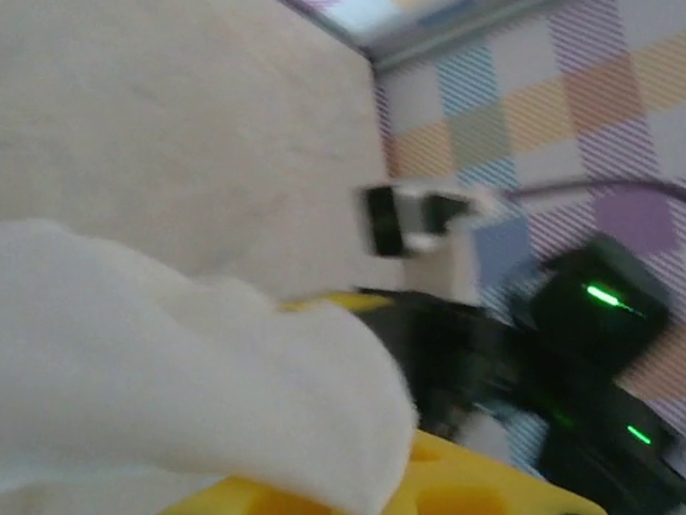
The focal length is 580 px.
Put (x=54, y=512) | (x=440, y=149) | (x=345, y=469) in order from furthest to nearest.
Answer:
(x=440, y=149) → (x=54, y=512) → (x=345, y=469)

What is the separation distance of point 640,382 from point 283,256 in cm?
46.5

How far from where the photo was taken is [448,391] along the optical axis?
0.264 m

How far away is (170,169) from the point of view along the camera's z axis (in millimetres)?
476

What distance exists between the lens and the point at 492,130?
805 millimetres

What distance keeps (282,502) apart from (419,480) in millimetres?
17

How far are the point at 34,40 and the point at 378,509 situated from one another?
0.436m

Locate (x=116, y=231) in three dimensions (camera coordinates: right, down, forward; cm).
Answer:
(-16.4, -1.9, 42.1)

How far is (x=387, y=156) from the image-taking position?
2.926 feet

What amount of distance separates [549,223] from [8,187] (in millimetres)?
626

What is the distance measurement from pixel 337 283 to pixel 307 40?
1.005 feet

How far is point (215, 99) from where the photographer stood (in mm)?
539

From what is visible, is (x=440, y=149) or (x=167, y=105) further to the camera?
(x=440, y=149)

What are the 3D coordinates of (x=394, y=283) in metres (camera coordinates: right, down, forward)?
(0.069, 0.035, 0.759)

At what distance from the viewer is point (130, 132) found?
0.450 meters

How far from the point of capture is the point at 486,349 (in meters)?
0.265

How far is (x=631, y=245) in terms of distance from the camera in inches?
27.50

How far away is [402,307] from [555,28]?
0.655 m

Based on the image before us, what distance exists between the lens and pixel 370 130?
2.610 feet

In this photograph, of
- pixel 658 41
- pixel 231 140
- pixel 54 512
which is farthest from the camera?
pixel 658 41

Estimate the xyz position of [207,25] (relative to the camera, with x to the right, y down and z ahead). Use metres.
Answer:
(-0.131, -0.225, 0.553)

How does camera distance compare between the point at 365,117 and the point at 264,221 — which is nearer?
the point at 264,221
